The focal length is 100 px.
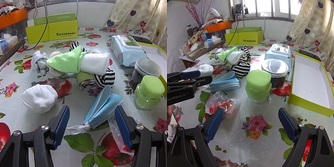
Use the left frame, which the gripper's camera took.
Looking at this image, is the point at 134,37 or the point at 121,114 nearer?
the point at 121,114

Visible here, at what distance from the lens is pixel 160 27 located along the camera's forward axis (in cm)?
47.5

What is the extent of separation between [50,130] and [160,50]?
1.711 ft

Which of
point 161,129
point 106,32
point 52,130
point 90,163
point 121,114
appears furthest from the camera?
point 106,32

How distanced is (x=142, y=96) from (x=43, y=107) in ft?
0.580

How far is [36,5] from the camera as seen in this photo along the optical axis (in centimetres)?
47.1

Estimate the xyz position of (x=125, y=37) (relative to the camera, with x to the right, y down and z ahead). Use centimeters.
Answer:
(14.3, -16.0, 30.1)

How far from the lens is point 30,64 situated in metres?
0.311

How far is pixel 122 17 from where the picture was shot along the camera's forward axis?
0.498m

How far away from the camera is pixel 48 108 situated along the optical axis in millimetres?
158

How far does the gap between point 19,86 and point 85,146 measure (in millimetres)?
225

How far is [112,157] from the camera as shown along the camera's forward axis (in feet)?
0.410

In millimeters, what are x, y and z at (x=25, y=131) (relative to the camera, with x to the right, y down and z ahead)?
(-114, 93, 156)

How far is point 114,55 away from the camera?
34.1 centimetres

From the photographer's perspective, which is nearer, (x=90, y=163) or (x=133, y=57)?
(x=90, y=163)

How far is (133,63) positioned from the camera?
0.832 feet

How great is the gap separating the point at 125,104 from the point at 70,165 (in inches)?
6.39

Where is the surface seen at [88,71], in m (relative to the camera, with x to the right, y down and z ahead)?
(0.010, -0.024, 0.202)

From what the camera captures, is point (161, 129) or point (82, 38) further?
point (82, 38)

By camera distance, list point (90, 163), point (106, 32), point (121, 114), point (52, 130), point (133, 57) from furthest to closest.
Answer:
1. point (106, 32)
2. point (133, 57)
3. point (90, 163)
4. point (121, 114)
5. point (52, 130)

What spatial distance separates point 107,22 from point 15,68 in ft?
1.898

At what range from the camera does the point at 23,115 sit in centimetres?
18.1

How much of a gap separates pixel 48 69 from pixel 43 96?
12.8 centimetres
